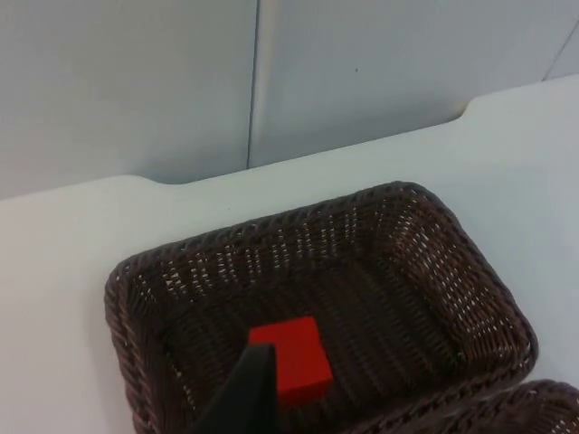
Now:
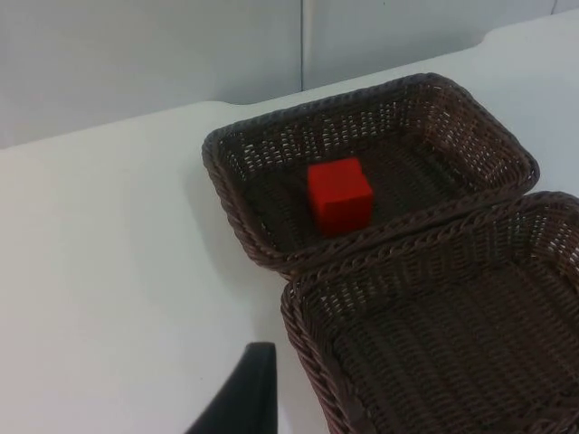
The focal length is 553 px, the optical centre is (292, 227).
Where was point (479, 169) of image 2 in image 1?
[460, 318]
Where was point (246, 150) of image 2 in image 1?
[169, 281]
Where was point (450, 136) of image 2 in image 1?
[426, 265]
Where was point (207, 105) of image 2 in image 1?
[126, 183]
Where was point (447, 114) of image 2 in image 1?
[425, 236]
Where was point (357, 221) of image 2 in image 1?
[309, 398]
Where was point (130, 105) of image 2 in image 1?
[20, 183]
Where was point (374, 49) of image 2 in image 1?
[340, 117]
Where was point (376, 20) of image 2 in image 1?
[345, 87]
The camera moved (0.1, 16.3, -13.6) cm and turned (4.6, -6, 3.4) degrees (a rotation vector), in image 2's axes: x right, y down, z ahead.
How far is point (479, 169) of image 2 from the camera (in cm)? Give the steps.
Same point in image 1: (460, 318)
Lens distortion: small
With the camera's turn undone = (460, 318) rotated by (-4.6, 6, -3.4) degrees = (536, 356)
Disparity in y = 356 - 169 = 187 px
Pixels from centre = 356 - 227 = 129 px
Depth = (focal length · move down - pixels from centre · move ahead) / disparity = (553 · 16.3 - 129 · (-13.6)) / 187 = (9013.9 - (-1754.4)) / 187 = 10768.3 / 187 = 57.6 cm
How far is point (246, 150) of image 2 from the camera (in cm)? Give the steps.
Same point in image 1: (169, 281)
Lens distortion: small
With the camera's turn undone = (169, 281) rotated by (-4.6, 6, -3.4) degrees = (232, 330)
Disparity in y = 330 - 150 = 180 px
Pixels from centre = 330 - 227 = 103 px
Depth = (focal length · move down - pixels from centre · move ahead) / disparity = (553 · 16.3 - 103 · (-13.6)) / 180 = (9013.9 - (-1400.8)) / 180 = 10414.7 / 180 = 57.9 cm
